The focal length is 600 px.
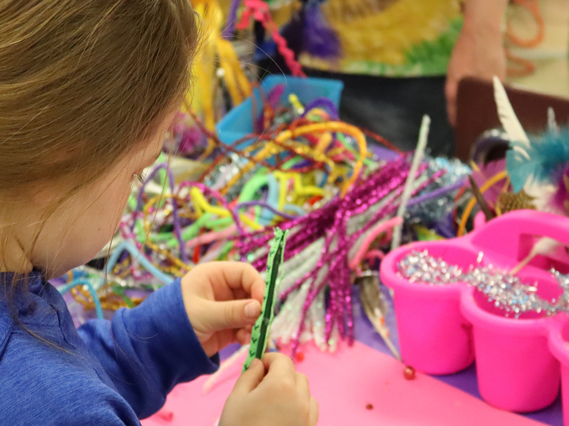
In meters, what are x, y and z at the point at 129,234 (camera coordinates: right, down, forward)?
(-0.18, 0.02, 0.69)

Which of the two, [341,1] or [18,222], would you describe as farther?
[341,1]

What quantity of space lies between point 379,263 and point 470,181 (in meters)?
0.16

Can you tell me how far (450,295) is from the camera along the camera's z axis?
489mm

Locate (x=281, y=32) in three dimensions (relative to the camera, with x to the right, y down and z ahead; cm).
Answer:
(-1, -30, 100)

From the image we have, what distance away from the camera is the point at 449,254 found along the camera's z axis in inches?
21.4

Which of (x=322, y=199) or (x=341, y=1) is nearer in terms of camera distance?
(x=322, y=199)

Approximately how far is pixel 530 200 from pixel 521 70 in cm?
32

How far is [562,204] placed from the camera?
498 mm

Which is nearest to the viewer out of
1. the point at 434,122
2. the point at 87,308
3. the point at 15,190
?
the point at 15,190

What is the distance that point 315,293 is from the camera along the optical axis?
1.99ft

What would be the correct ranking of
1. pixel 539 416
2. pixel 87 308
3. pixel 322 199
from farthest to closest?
pixel 322 199 → pixel 87 308 → pixel 539 416

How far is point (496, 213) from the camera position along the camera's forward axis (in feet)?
1.88

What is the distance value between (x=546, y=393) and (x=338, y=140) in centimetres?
46

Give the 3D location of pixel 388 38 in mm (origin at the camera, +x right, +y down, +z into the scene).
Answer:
(151, -254, 881)

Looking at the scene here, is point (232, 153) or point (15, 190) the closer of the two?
point (15, 190)

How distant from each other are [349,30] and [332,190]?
31 cm

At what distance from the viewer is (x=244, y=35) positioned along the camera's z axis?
102 cm

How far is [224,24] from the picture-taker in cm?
93

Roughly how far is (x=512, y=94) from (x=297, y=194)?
29 cm

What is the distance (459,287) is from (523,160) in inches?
4.9

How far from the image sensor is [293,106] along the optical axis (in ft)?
3.04

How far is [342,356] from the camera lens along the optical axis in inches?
22.1
